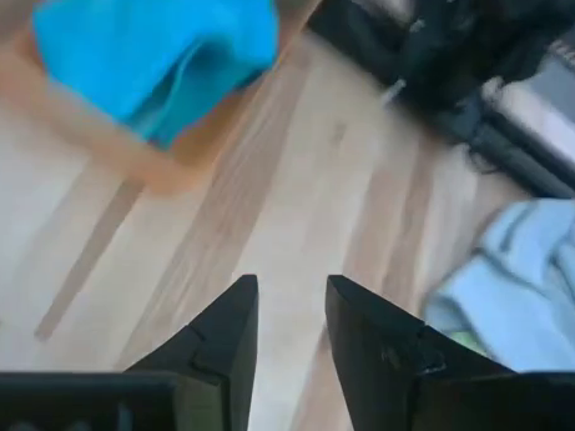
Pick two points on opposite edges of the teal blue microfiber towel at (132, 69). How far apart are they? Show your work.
True size ≈ 15.5 cm
Endpoints: (48, 69), (263, 69)
Size in the image = 263 - 48 = 215 px
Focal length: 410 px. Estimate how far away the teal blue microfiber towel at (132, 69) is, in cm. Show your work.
Depth = focal length · true size / size in the image = 410 · 15.5 / 215 = 29.6 cm
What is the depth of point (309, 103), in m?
0.399
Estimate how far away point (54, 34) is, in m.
0.280
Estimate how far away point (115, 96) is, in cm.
28.3
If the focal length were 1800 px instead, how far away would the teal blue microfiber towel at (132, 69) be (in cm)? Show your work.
Depth = focal length · true size / size in the image = 1800 · 15.5 / 215 = 129.8 cm
